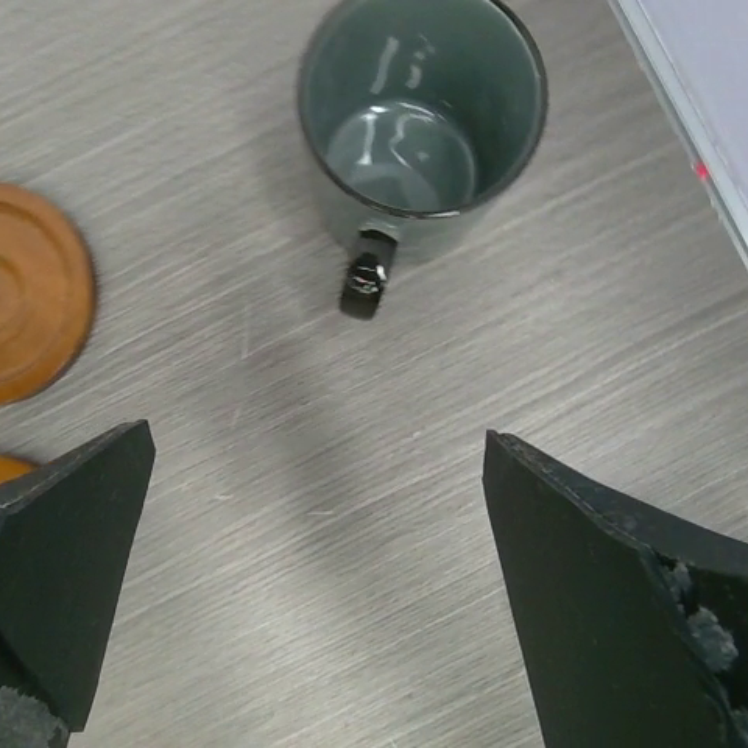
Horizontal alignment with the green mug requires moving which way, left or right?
right
